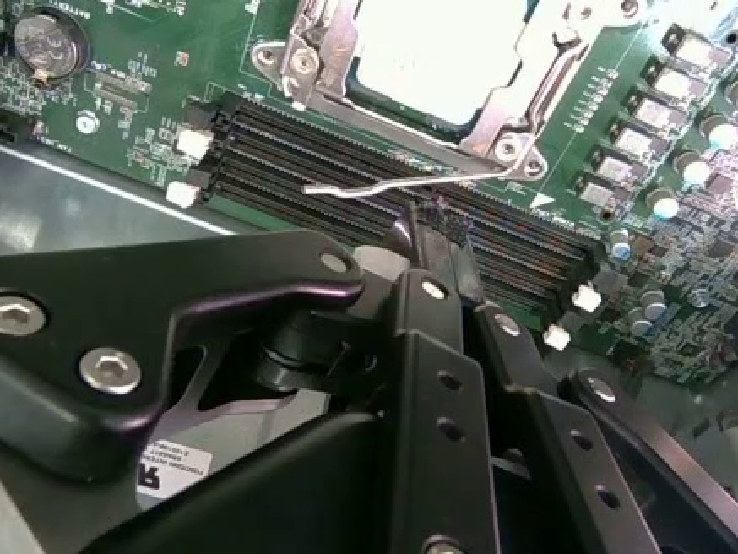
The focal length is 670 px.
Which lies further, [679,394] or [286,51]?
[679,394]

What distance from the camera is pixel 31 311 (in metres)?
0.076

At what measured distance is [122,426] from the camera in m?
0.070

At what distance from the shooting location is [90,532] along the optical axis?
0.222 feet

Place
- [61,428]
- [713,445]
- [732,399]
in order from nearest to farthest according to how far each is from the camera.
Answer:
[61,428], [713,445], [732,399]

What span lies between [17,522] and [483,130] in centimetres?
17.5

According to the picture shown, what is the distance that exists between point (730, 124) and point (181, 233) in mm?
181

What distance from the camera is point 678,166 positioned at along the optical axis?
0.699ft

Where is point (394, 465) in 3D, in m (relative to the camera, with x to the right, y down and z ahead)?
(0.003, 0.021, 0.076)

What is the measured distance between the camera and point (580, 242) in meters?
0.233

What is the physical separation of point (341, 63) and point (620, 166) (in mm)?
93

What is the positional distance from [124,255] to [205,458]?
96mm

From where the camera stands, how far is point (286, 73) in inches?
8.20

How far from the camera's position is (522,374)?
11.4 cm

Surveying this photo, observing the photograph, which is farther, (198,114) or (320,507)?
(198,114)

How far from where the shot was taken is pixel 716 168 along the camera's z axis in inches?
8.45

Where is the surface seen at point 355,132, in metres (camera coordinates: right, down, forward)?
(-0.004, -0.047, 0.221)

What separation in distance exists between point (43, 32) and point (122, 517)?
0.610 feet

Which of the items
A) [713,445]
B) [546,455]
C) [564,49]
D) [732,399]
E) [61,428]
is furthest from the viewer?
[732,399]

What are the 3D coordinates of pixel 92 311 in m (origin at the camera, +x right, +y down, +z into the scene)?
(-0.033, 0.004, 0.081)

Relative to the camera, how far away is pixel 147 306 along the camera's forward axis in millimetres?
86

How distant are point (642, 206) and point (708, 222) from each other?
2.4 cm

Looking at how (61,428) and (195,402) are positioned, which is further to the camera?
(195,402)
